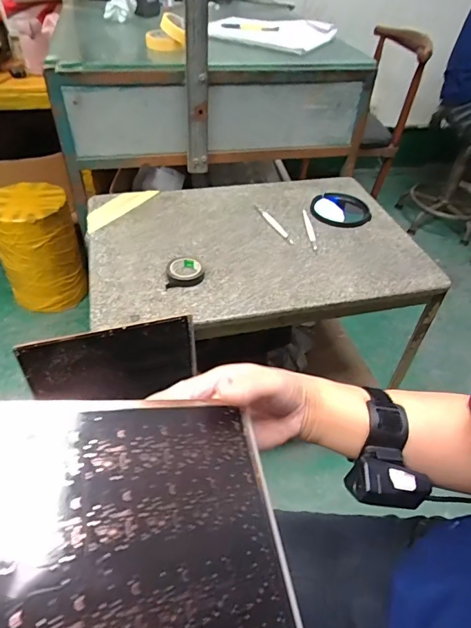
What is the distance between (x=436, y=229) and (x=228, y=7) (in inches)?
48.75

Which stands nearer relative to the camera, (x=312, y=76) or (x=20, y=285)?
(x=312, y=76)

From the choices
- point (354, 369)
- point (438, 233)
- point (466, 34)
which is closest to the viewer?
point (354, 369)

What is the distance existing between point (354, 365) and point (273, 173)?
0.666 meters

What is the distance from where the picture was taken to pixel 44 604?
0.696 feet

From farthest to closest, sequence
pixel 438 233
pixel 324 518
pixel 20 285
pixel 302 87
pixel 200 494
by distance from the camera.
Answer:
1. pixel 438 233
2. pixel 20 285
3. pixel 302 87
4. pixel 324 518
5. pixel 200 494

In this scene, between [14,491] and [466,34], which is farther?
[466,34]

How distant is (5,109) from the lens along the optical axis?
1.187m

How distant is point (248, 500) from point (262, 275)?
47.9cm

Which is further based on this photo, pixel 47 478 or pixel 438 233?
pixel 438 233

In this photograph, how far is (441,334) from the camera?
138.2 cm

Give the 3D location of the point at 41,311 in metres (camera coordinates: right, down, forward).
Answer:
(-0.592, -0.008, 1.302)

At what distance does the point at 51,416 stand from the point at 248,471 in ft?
0.455

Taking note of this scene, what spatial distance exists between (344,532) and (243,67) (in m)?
0.788

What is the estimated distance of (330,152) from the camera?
1.002 meters

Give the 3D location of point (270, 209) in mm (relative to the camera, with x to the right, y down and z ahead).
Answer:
(72, -214, 875)

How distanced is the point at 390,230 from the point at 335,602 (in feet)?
2.199

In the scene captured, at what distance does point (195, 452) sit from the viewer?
0.960 feet

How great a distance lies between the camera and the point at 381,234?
0.843 m

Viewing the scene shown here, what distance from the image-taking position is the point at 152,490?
266 mm

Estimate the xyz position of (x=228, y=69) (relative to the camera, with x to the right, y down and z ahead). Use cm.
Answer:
(-1.3, -45.2, 78.7)

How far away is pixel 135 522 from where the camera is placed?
0.251 meters

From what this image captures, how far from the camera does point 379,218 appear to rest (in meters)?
0.883
